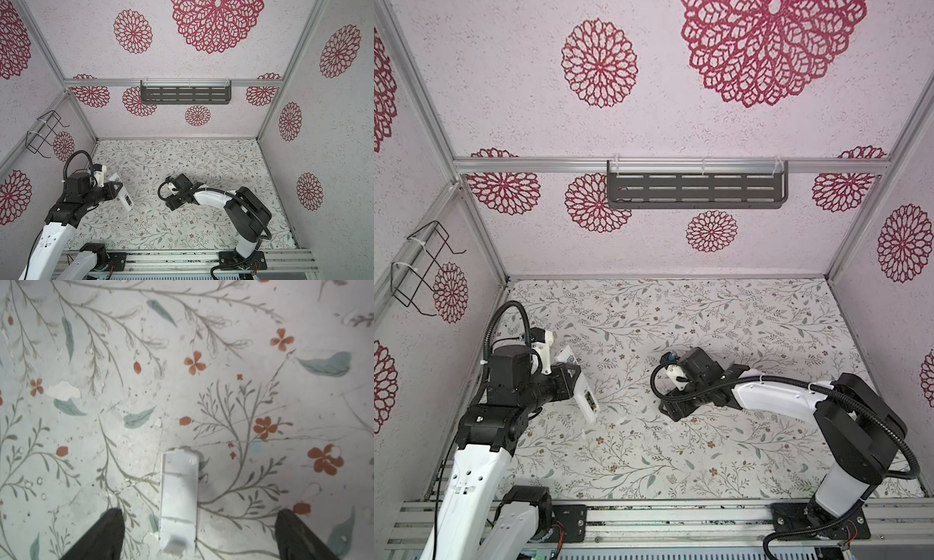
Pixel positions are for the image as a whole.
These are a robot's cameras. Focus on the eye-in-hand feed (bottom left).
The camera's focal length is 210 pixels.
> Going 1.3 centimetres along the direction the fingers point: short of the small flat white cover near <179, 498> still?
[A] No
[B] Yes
[B] Yes
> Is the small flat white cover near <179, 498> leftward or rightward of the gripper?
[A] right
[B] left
[B] left
